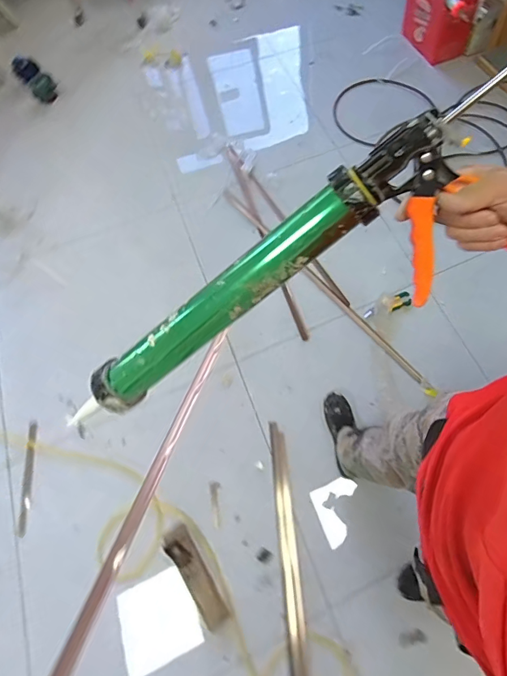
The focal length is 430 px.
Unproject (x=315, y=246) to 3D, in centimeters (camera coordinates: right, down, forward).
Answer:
(6.6, -9.7, 42.6)

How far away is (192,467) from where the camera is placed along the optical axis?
4.869 feet

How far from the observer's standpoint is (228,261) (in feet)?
6.10

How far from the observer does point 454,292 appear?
1567mm

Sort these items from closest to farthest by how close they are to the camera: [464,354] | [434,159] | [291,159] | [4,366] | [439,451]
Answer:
1. [434,159]
2. [439,451]
3. [464,354]
4. [4,366]
5. [291,159]

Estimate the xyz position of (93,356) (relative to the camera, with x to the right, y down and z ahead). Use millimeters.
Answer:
(-611, 46, 1884)

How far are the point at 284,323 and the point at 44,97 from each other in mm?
1773

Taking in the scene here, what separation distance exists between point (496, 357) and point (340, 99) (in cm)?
156.6

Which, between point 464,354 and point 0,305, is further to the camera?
point 0,305

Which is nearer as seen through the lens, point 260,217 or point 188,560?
point 188,560

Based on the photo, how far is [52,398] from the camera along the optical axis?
1770 millimetres

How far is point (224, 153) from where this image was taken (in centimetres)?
201.2

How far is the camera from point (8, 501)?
1.63m

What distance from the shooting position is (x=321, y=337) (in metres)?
1.63

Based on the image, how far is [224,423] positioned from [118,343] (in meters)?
0.62

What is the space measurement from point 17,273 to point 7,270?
0.154 ft

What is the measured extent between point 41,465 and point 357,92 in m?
2.14

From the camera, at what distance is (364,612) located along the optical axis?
133.2 centimetres

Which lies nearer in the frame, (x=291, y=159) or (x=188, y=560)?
(x=188, y=560)

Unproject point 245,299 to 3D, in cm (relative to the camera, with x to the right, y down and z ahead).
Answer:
(-0.4, -4.6, 46.3)

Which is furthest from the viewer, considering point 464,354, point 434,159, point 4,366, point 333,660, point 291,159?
point 291,159

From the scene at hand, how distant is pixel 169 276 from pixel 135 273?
0.547ft

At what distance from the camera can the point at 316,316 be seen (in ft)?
5.37
